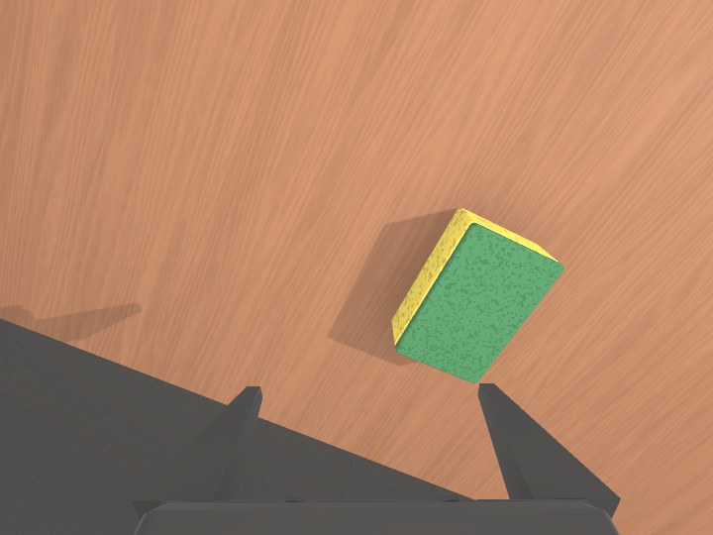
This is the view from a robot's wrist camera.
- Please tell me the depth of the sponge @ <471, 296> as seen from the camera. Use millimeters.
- It's about 242 mm away.
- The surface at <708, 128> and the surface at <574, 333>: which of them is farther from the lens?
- The surface at <574, 333> is deeper.
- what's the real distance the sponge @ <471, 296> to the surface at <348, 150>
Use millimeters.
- Looks like 126 mm.
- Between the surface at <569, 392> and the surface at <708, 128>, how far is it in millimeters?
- ~220 mm
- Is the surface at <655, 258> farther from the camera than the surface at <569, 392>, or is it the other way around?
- The surface at <569, 392> is deeper.
